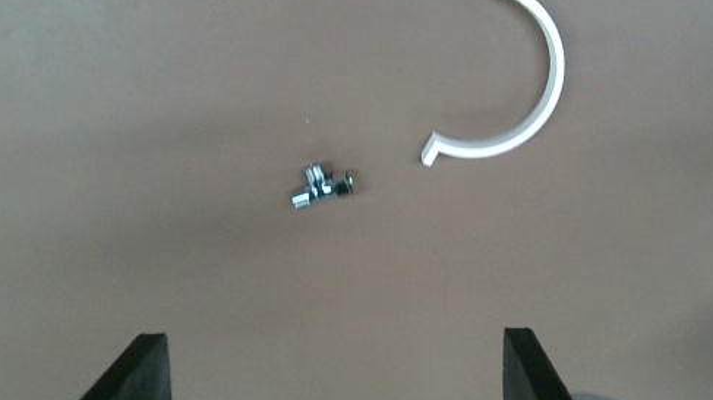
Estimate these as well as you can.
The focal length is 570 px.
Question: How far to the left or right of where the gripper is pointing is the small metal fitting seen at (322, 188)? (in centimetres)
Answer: 4.0 cm to the left, roughly.

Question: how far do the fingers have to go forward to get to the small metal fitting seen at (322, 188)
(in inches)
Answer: 14.7 in from the fingertips.

